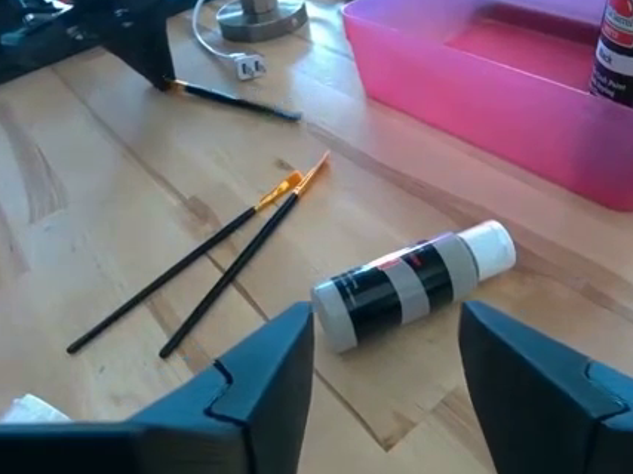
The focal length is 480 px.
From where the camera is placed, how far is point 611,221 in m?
0.257

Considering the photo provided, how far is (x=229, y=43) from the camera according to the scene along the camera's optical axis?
0.522 m

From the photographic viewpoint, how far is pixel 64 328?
27.6 cm

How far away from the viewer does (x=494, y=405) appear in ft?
0.286

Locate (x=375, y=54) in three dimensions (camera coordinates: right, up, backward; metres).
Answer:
(0.043, 0.133, -0.349)

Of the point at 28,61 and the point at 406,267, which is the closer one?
the point at 406,267

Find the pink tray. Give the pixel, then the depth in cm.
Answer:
[503,99], 27.8 cm

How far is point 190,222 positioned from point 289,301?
0.331 ft

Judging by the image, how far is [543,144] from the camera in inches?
10.82

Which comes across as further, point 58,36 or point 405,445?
point 58,36

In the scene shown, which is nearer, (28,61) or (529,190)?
(529,190)

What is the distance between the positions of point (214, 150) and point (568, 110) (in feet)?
0.815

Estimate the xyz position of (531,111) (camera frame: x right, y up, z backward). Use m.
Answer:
(0.122, 0.071, -0.266)

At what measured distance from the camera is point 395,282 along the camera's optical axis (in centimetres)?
21.6

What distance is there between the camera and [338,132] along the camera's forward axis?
367 millimetres

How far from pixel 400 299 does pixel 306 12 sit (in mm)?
421

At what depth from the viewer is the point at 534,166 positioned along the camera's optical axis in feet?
0.957

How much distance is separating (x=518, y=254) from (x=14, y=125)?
459 mm
